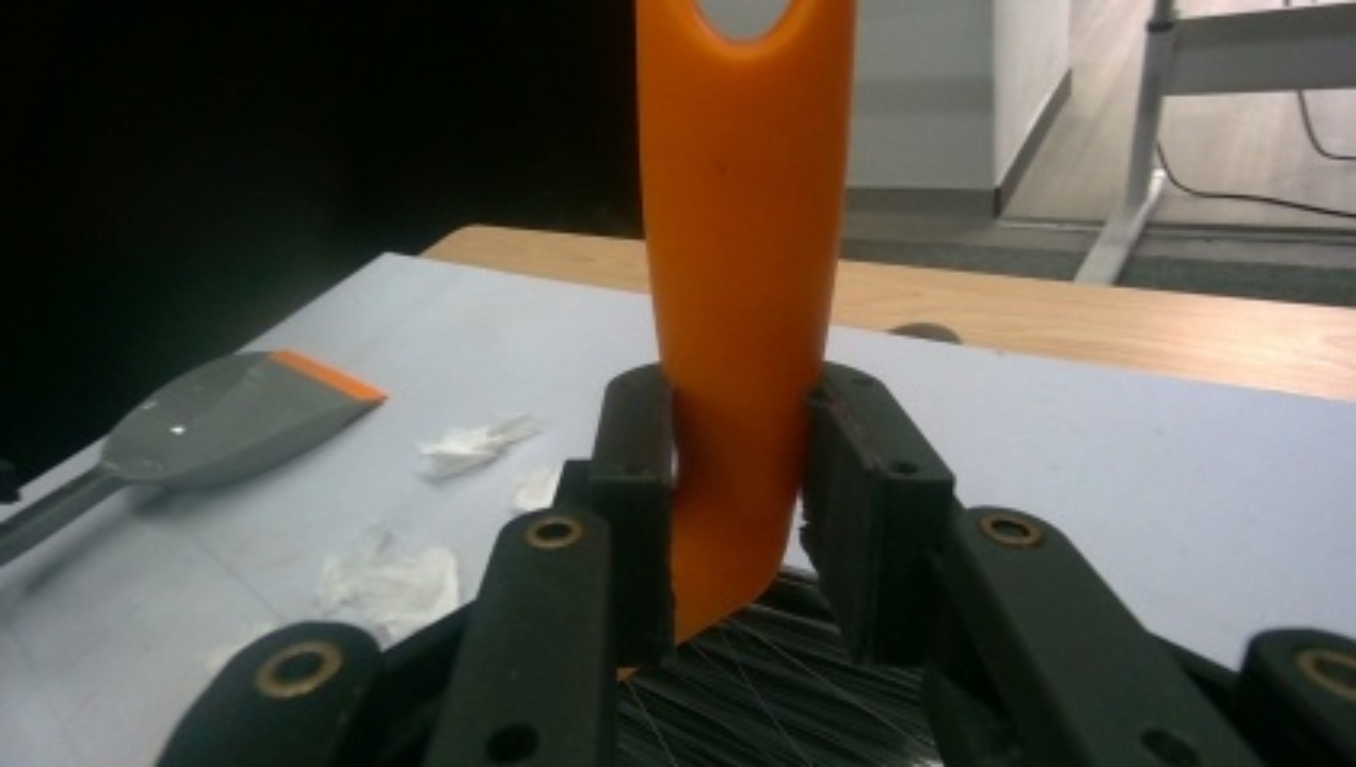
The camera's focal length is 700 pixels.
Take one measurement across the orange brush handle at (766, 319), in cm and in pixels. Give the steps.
Physical size: about 2.3 cm
Endpoints: (657, 319), (826, 319)
Size in the image = 826 - 657 = 169 px
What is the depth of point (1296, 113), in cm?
161.6
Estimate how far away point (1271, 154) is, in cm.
152.2
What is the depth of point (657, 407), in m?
0.092
